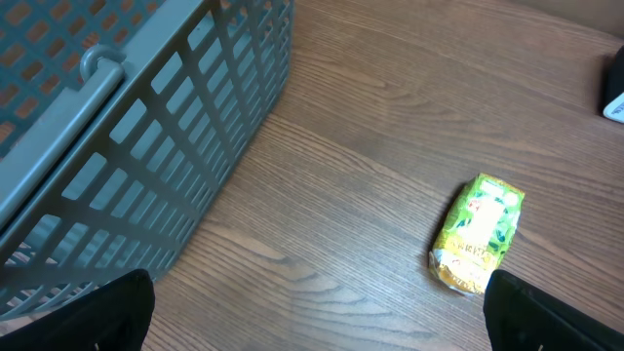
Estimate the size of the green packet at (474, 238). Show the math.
True size ≈ 13.9 cm
Edge pixels: (450, 287), (503, 181)
Size in pixels = √((503 − 450)² + (287 − 181)²) = 119 px
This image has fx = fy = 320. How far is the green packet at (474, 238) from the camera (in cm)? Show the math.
Distance from the camera = focal length × true size / size in pixels = 320 × 13.9 / 119 = 37.4 cm
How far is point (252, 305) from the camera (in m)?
0.356
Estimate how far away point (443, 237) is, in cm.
35.8
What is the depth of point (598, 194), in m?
0.404
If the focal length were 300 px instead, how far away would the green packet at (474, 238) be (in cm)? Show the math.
Distance from the camera = focal length × true size / size in pixels = 300 × 13.9 / 119 = 35.0 cm
